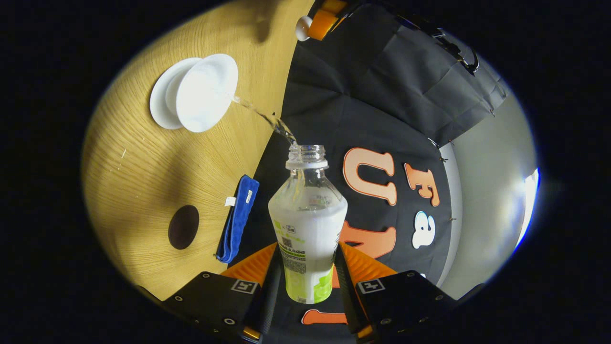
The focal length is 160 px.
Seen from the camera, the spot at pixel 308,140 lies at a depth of 0.65 meters.
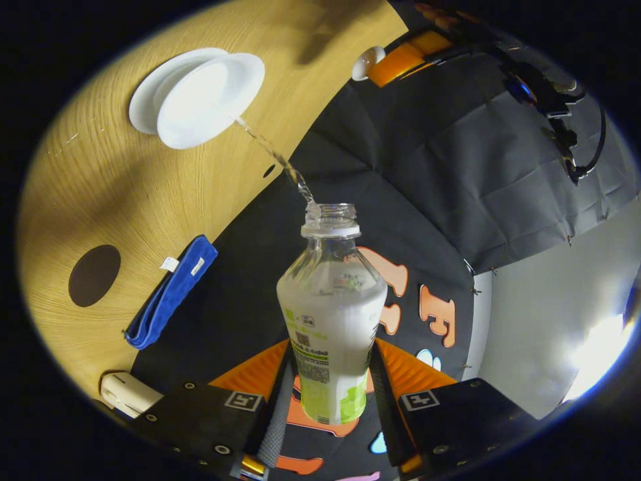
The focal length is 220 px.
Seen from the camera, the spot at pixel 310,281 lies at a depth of 0.09 meters.
